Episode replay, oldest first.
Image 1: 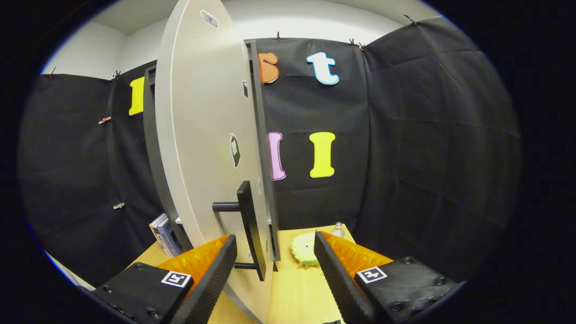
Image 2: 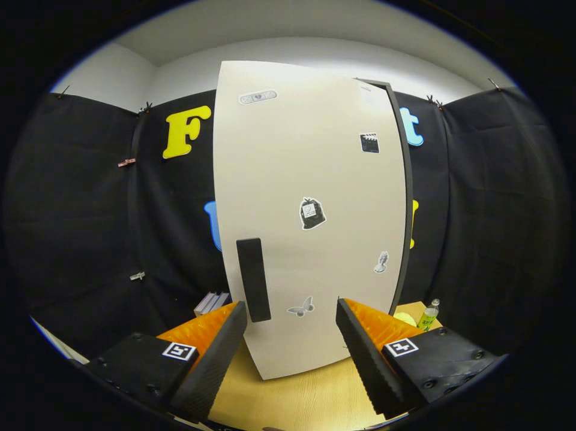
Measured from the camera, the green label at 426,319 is 17.1 inches away.
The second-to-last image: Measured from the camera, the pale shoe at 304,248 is 23.8 inches away.
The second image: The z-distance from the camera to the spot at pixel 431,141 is 28.9 inches.
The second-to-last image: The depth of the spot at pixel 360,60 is 32.4 inches.
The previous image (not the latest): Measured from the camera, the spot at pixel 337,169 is 37.8 inches away.
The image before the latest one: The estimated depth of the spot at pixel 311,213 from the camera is 39.7 inches.
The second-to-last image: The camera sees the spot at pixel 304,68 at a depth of 31.7 inches.
